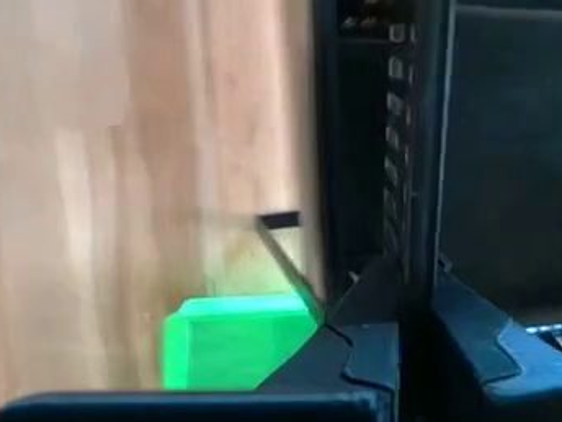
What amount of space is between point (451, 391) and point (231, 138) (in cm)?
29.0

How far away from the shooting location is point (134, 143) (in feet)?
1.101

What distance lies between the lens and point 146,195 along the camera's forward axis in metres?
0.343

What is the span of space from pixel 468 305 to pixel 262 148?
0.927ft

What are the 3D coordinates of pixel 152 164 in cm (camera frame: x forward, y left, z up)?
(34.0, 7.8, 2.9)

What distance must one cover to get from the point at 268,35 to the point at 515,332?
0.302 metres

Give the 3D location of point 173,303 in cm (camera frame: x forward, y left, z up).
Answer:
(36.2, 6.8, -6.0)

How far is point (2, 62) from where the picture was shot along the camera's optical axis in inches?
12.28

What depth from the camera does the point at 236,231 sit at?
0.360m

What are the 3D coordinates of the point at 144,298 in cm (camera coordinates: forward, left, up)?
(35.6, 8.6, -5.6)

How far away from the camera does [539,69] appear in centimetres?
17.3

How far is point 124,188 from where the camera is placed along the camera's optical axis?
0.340m

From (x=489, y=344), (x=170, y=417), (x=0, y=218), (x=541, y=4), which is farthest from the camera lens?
(x=0, y=218)

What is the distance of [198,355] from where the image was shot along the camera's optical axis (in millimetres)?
371

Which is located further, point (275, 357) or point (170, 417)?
point (275, 357)

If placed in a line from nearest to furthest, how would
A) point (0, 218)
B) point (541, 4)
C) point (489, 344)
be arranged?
1. point (489, 344)
2. point (541, 4)
3. point (0, 218)

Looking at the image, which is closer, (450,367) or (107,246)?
(450,367)

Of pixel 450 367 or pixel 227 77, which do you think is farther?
pixel 227 77

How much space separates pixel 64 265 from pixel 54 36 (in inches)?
5.30

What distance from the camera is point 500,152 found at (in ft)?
0.589

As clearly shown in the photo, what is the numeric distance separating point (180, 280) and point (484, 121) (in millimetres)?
240

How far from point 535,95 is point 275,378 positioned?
15.8cm

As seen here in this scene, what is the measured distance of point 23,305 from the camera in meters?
0.341
